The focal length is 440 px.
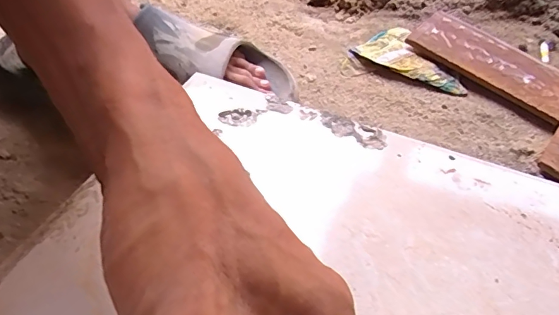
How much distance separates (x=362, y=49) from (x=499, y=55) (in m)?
0.162

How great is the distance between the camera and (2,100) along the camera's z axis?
44.4 centimetres

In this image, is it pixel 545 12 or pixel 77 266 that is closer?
pixel 77 266

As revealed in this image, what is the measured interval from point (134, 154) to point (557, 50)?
0.592 meters

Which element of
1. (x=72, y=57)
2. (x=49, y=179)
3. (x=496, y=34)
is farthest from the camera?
(x=496, y=34)

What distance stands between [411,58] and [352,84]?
0.083m

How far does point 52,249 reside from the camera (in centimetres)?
26.0

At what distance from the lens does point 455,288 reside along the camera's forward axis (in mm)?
249

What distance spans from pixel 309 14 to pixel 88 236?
17.66 inches

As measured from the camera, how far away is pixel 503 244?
10.68 inches

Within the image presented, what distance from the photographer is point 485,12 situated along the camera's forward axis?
591 mm

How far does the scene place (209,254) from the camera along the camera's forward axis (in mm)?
136

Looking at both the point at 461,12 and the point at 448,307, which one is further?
the point at 461,12

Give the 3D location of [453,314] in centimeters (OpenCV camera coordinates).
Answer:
(9.4, 8.5, 23.7)

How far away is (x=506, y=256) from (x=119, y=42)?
0.796 ft

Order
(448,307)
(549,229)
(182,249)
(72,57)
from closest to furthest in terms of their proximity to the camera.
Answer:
(182,249) → (72,57) → (448,307) → (549,229)

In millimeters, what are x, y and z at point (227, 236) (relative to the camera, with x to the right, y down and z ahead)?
(-16, 25, 143)

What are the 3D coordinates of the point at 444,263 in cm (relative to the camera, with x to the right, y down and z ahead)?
(9.9, 6.3, 26.2)

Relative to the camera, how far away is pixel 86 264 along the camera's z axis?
0.255 m

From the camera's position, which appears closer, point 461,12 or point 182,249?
point 182,249

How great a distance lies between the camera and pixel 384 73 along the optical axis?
1.641 feet

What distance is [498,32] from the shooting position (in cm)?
57.6

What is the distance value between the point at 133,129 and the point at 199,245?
1.80 inches
